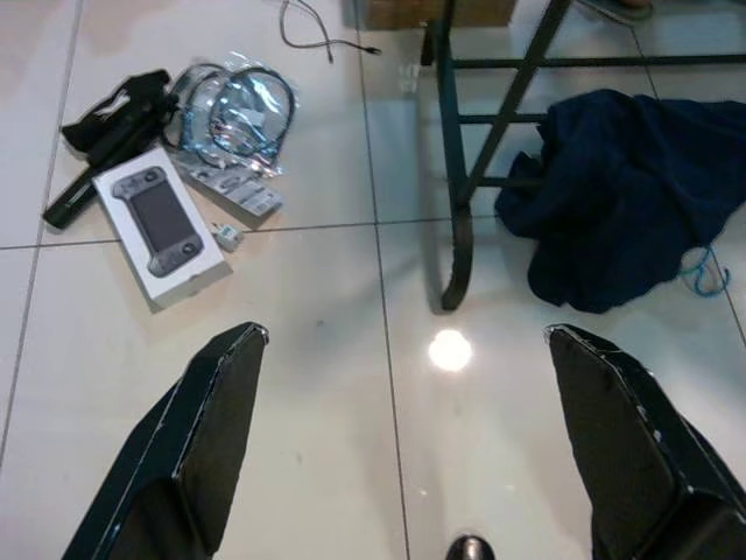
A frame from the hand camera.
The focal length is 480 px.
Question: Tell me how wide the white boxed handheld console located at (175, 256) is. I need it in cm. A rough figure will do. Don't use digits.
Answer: Twelve centimetres.

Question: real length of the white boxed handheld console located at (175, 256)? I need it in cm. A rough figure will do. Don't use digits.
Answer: Twenty-four centimetres.

